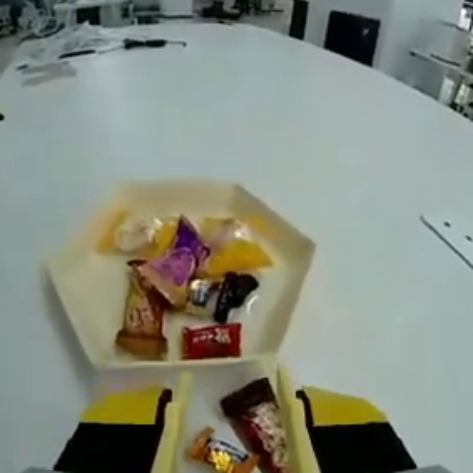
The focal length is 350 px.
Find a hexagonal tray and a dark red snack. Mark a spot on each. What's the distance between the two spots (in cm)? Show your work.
Hexagonal tray: at (87, 278), depth ≈ 27.7 cm
Dark red snack: at (206, 341), depth ≈ 22.7 cm
Difference in the image plane ≈ 11.1 cm
Depth difference = 27.7 - 22.7 = 5.0 cm
Total distance = sqrt(difference in the image plane^2 + depth difference^2) = sqrt(11.1^2 + 5.0^2) = 12.2 cm
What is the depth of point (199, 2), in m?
5.323
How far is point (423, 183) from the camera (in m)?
0.474
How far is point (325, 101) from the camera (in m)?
0.698
